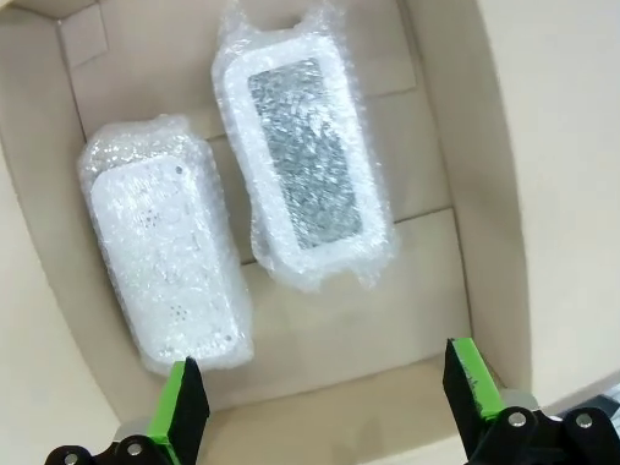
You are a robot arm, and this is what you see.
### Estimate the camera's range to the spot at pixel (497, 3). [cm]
18.3 centimetres.

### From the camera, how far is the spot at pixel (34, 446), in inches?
9.0 inches.

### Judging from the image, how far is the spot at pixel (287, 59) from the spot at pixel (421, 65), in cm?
10.7 centimetres.

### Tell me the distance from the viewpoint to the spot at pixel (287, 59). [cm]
23.7 centimetres.

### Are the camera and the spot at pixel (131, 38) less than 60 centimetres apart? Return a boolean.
True

